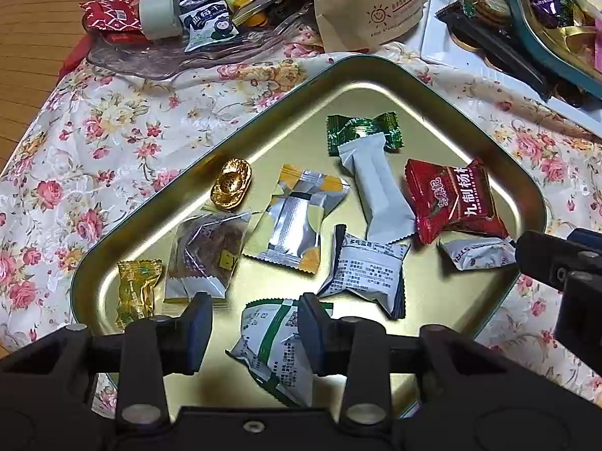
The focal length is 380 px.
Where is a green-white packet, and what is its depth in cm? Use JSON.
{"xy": [277, 350], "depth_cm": 19.6}
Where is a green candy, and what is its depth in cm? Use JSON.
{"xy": [362, 130], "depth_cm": 27.3}
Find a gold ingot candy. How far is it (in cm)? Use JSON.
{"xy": [231, 181], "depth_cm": 26.8}
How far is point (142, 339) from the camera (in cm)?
8.7
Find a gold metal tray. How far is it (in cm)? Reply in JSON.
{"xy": [354, 84], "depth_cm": 30.2}
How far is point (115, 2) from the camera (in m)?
0.345
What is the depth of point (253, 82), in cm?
30.0
